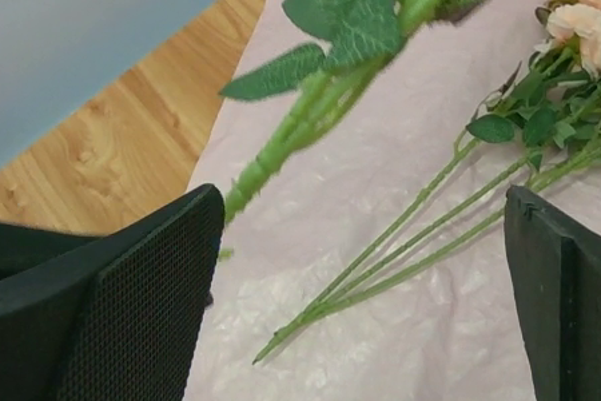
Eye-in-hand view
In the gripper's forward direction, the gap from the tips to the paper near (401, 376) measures 4.8 cm.
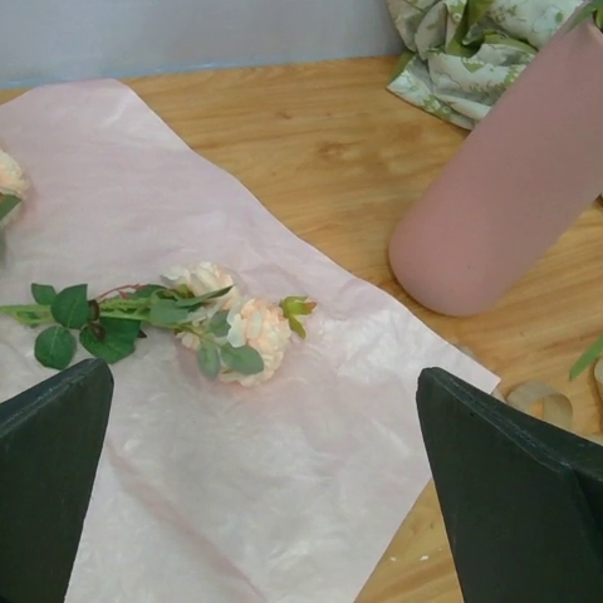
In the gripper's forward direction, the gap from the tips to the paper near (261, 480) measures 8.7 cm.
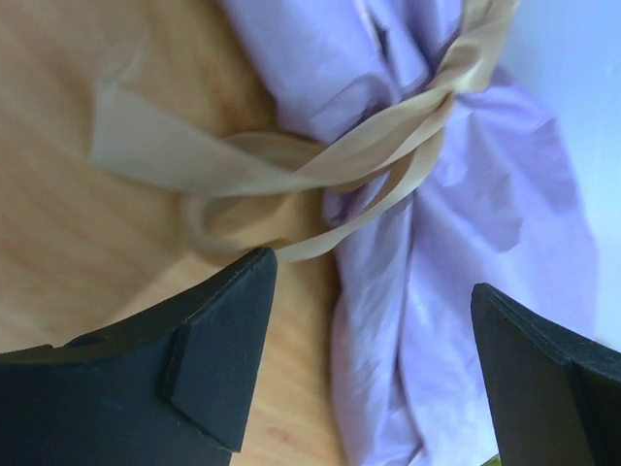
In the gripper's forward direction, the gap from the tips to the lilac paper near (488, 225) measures 4.2 cm.
